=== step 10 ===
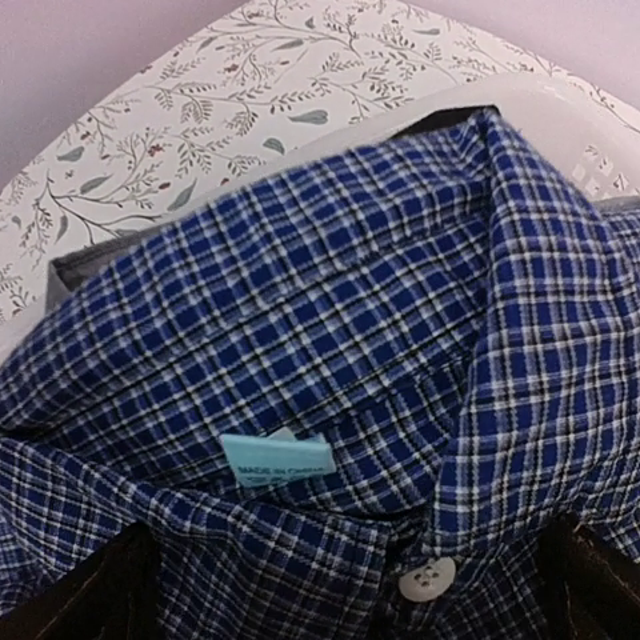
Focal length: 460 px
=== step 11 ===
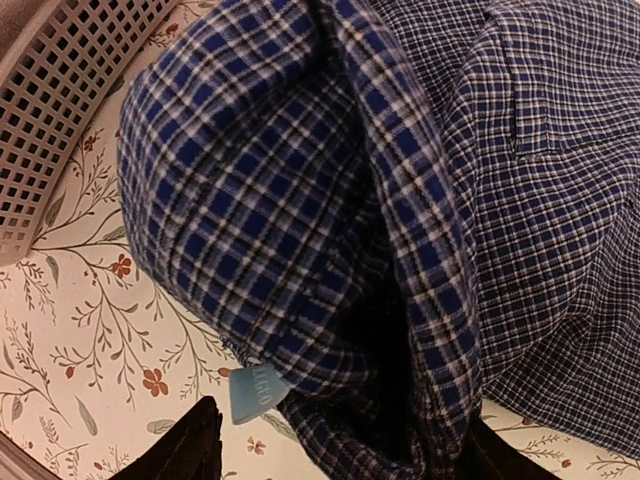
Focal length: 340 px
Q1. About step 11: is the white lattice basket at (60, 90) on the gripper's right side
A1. No

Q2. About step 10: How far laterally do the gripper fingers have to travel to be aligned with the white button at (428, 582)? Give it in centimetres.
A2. It comes to 1.5 cm to the right.

